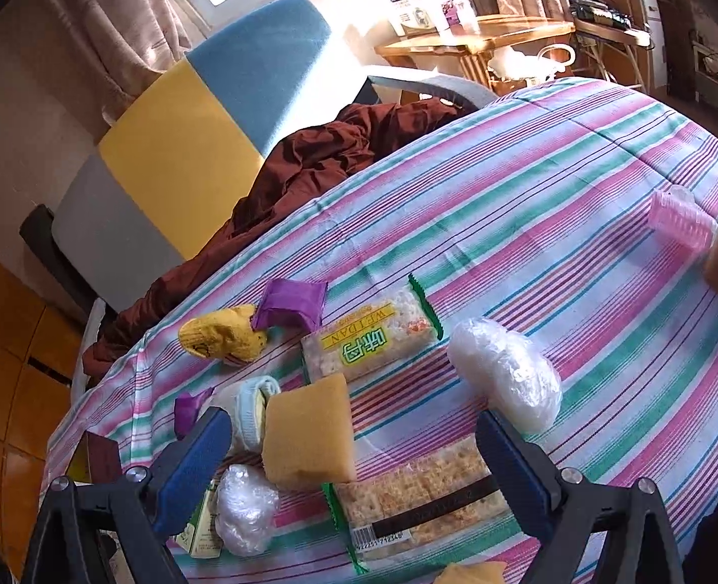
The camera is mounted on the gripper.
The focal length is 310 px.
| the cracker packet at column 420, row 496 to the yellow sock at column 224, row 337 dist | 19.6 cm |
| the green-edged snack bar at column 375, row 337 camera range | 20.9 cm |
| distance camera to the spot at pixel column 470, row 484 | 12.9 cm |
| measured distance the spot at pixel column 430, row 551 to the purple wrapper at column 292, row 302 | 20.9 cm |
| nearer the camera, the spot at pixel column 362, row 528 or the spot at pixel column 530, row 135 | the spot at pixel column 362, row 528 |
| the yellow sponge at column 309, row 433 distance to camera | 17.1 cm |
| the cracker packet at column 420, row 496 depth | 13.5 cm |
